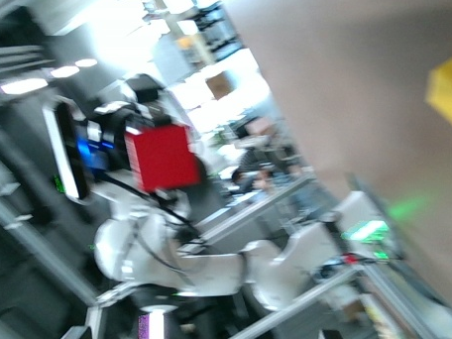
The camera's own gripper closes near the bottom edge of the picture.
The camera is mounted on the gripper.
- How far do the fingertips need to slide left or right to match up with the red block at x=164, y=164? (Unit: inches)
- Around 1.9 in to the left.
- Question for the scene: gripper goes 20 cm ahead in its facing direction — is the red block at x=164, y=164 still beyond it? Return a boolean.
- False
